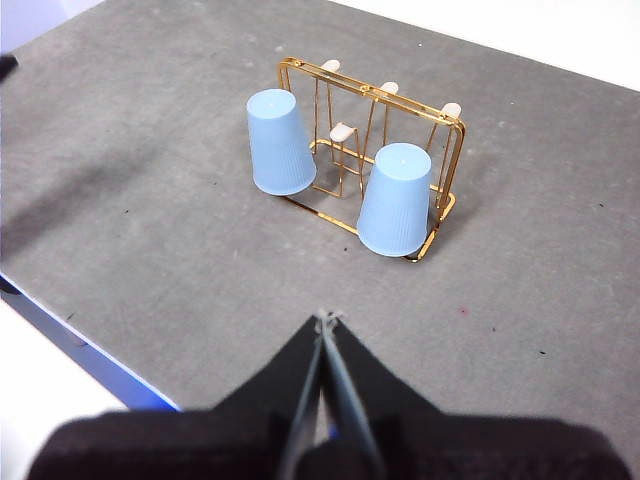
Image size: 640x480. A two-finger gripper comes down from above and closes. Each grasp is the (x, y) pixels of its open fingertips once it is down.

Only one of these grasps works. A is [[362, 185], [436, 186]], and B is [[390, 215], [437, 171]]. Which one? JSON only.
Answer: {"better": "A", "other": "blocked"}

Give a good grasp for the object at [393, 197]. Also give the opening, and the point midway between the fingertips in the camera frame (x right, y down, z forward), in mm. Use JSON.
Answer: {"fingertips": [[359, 184], [438, 195]], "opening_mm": 82, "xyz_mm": [73, -51, 470]}

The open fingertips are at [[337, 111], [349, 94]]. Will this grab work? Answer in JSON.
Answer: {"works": true}

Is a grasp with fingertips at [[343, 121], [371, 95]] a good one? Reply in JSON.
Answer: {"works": true}

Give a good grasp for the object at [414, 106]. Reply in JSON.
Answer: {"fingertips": [[349, 117], [367, 100]]}

